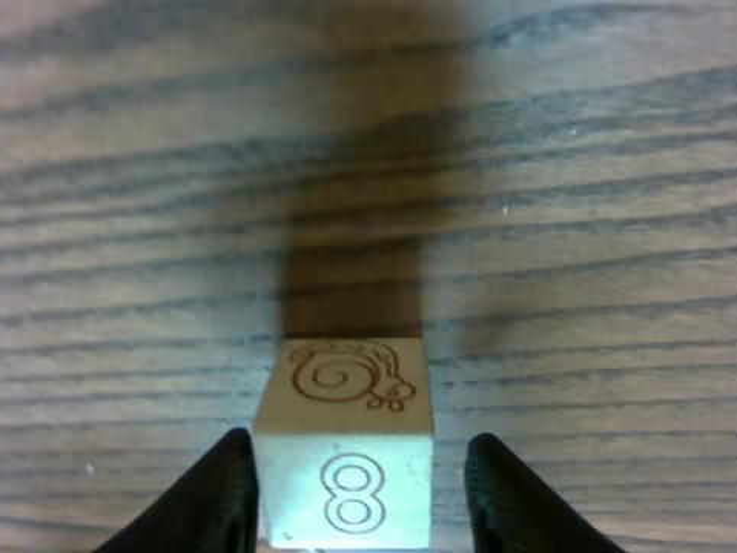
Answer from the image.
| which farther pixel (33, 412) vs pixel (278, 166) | pixel (33, 412) |
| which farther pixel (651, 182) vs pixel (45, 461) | pixel (45, 461) |
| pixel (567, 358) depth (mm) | 110 |
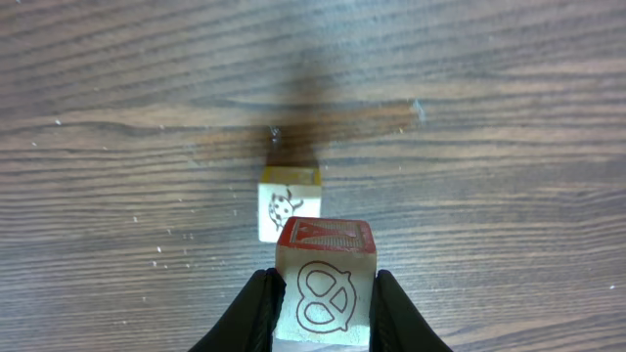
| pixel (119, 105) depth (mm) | 167 |
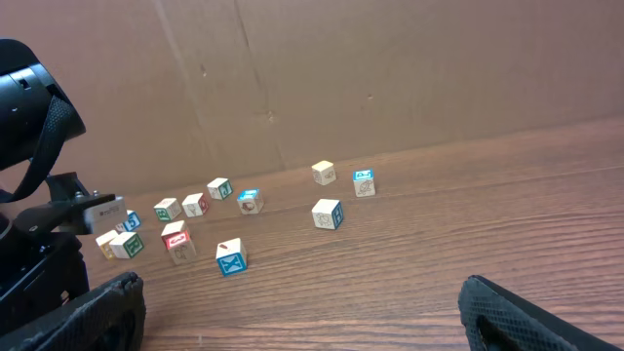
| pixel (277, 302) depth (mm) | 341 |
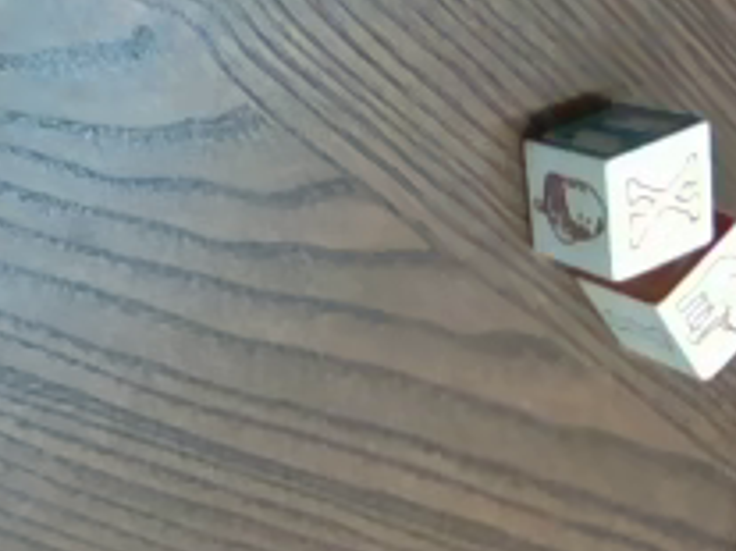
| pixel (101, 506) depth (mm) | 268 |
